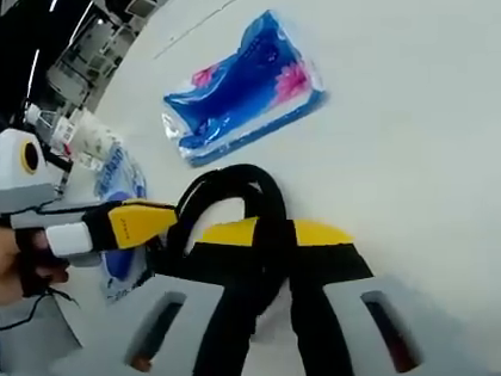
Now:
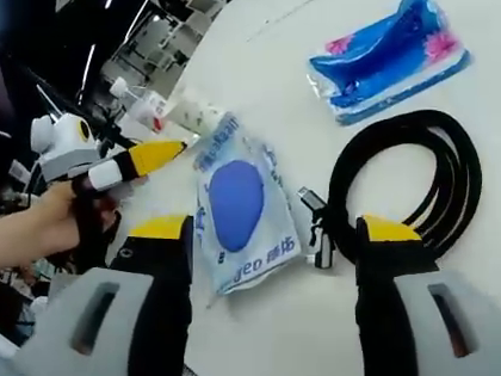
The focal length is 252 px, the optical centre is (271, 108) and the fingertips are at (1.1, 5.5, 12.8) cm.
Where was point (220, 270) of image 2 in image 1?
[108, 291]
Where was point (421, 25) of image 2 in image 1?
[278, 55]
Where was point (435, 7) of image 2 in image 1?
[284, 36]
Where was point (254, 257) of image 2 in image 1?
[126, 286]
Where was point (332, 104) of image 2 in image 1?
[180, 146]
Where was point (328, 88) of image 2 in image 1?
[179, 129]
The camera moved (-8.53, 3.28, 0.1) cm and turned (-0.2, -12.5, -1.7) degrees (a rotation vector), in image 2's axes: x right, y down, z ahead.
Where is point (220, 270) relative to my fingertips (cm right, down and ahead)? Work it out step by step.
Match in image 1: (108, 291)
Lens distortion: too large to triangulate
Depth ≈ 19.7 cm
Right of the camera ≈ -4.8 cm
Down from the camera ≈ 15.1 cm
Offset = (right, down, depth) − fingertips = (-4.8, 15.1, 19.7) − (1.1, 5.5, 12.8) = (-5.9, 9.6, 6.9) cm
Between the fingers? no
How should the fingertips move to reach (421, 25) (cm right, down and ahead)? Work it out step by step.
Match in image 1: (278, 55)
Lens distortion: too large to triangulate
Depth ≈ 18.1 cm
Right of the camera ≈ 13.0 cm
Down from the camera ≈ -7.2 cm
Offset = (right, down, depth) − fingertips = (13.0, -7.2, 18.1) − (1.1, 5.5, 12.8) = (11.9, -12.7, 5.3) cm
Between the fingers? no
